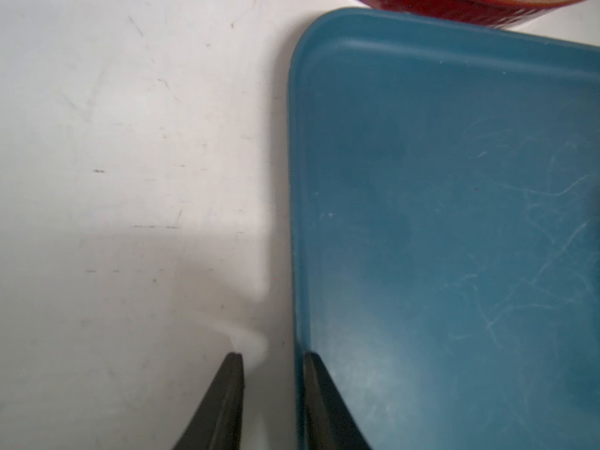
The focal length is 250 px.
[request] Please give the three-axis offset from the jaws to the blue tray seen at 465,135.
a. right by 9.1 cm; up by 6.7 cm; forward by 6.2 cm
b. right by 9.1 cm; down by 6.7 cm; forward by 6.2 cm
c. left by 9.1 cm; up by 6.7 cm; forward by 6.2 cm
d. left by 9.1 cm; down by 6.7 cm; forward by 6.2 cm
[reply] a
